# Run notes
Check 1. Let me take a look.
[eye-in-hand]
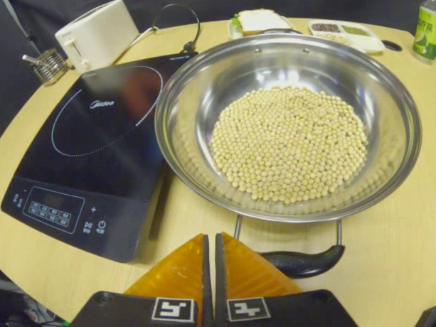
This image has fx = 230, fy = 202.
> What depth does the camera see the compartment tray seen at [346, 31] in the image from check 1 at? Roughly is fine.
The compartment tray seen at [346, 31] in the image from check 1 lies at roughly 39 cm from the camera.
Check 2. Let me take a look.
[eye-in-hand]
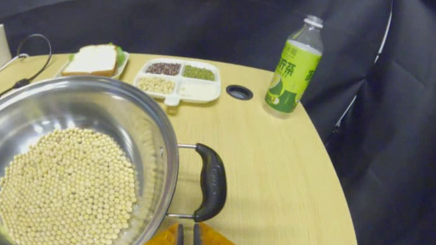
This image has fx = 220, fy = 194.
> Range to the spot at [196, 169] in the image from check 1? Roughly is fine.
In camera coordinates, the spot at [196, 169] in the image from check 1 has a depth of 23 cm.
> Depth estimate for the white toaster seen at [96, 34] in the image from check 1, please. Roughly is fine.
The camera is separated from the white toaster seen at [96, 34] in the image from check 1 by 39 cm.
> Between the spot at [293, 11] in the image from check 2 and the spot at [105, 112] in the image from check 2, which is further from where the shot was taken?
Of the spot at [105, 112] in the image from check 2 and the spot at [293, 11] in the image from check 2, the one with the larger depth is the spot at [293, 11] in the image from check 2.
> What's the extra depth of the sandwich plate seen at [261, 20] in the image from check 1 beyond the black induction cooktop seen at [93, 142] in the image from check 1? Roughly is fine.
The depth of the sandwich plate seen at [261, 20] in the image from check 1 minus the depth of the black induction cooktop seen at [93, 142] in the image from check 1 comes out to 15 cm.
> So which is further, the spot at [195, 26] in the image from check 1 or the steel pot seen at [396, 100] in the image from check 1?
Depth comparison of the spot at [195, 26] in the image from check 1 and the steel pot seen at [396, 100] in the image from check 1: the farther is the spot at [195, 26] in the image from check 1.
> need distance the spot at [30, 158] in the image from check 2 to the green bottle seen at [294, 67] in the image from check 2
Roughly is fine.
The real-world distance between the spot at [30, 158] in the image from check 2 and the green bottle seen at [294, 67] in the image from check 2 is approximately 40 cm.
